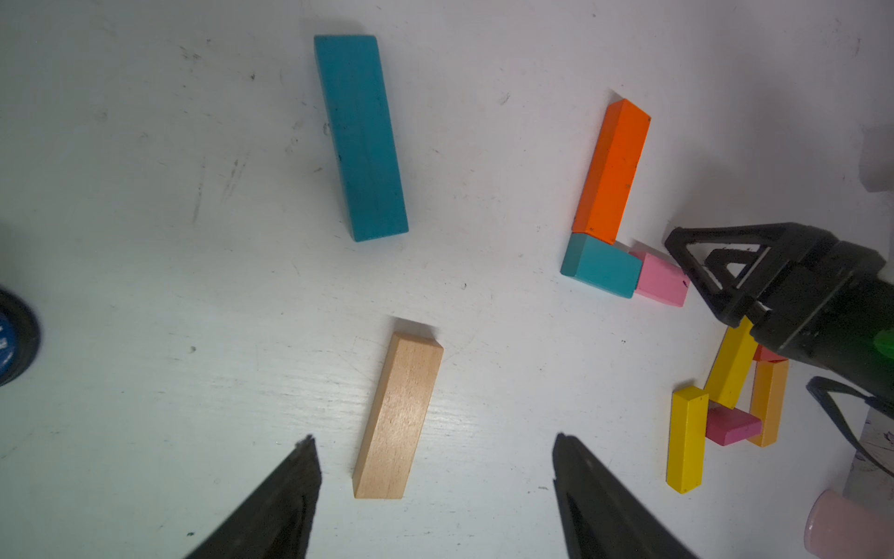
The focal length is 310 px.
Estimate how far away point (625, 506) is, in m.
0.066
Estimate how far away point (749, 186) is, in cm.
28.9
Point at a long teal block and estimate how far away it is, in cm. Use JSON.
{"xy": [349, 63], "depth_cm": 14.7}
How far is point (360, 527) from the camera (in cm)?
19.4
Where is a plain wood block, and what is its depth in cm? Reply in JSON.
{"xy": [411, 367], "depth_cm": 17.6}
